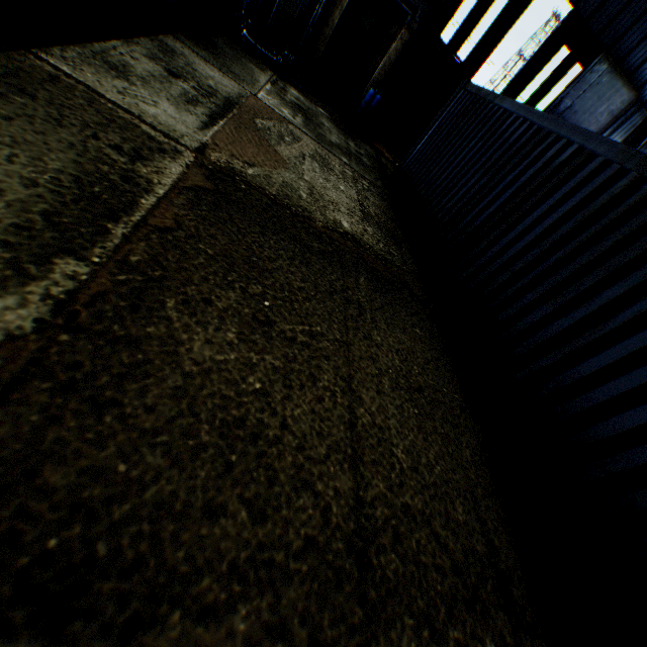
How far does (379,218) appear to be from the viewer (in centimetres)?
688

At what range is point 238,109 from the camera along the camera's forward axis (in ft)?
19.9

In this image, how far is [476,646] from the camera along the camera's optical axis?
2.11 metres

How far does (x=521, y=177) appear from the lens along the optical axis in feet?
17.3

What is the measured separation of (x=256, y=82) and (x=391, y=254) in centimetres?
609

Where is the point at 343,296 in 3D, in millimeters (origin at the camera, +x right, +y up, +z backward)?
(241, 327, -3953)

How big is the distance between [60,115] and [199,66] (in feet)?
15.0

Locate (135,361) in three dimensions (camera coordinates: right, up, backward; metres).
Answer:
(-1.16, -0.23, -2.00)

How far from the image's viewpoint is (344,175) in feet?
24.4

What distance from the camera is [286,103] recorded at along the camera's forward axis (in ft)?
28.3

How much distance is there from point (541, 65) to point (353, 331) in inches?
1117

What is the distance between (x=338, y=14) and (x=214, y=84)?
6712 mm

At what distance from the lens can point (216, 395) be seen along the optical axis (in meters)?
2.17

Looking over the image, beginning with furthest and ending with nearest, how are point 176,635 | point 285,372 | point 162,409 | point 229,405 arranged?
point 285,372
point 229,405
point 162,409
point 176,635

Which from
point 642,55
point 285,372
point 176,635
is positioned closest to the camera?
point 176,635

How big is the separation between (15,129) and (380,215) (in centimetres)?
586

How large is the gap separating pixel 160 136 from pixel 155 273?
7.69 ft

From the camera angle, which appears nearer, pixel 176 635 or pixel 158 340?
pixel 176 635

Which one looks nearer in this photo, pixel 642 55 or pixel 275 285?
pixel 275 285

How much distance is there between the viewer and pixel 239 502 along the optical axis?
1836 mm

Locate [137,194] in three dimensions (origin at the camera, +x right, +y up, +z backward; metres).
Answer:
(-1.71, 1.19, -2.98)

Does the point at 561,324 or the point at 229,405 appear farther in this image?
the point at 561,324

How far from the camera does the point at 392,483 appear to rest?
2.56 m
